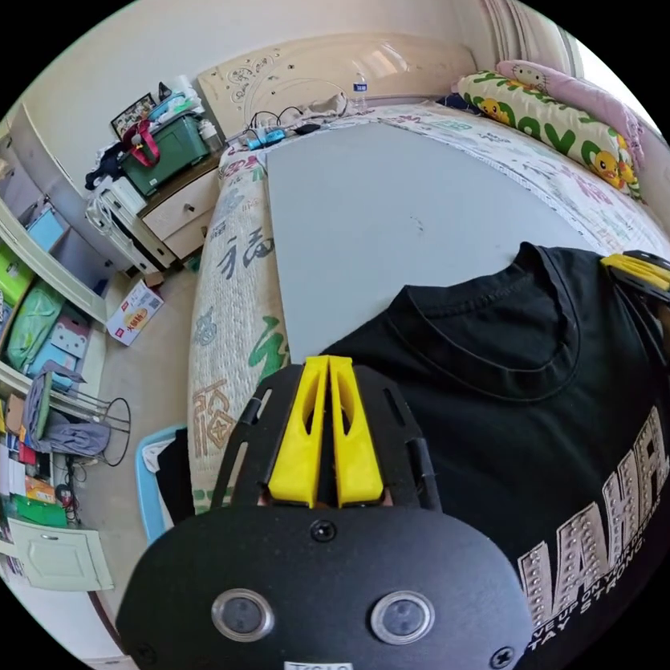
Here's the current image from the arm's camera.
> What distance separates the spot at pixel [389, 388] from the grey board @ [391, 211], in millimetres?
They're about 281 millimetres apart.
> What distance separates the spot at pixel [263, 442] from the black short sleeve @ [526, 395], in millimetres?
They're about 176 millimetres apart.
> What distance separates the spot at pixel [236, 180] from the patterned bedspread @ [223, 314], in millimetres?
They're about 574 millimetres apart.
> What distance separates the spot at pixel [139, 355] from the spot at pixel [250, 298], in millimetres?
They're about 1247 millimetres apart.
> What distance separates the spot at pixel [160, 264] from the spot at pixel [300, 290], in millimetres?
They're about 1463 millimetres apart.
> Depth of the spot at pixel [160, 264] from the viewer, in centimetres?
Depth: 114.7 centimetres.
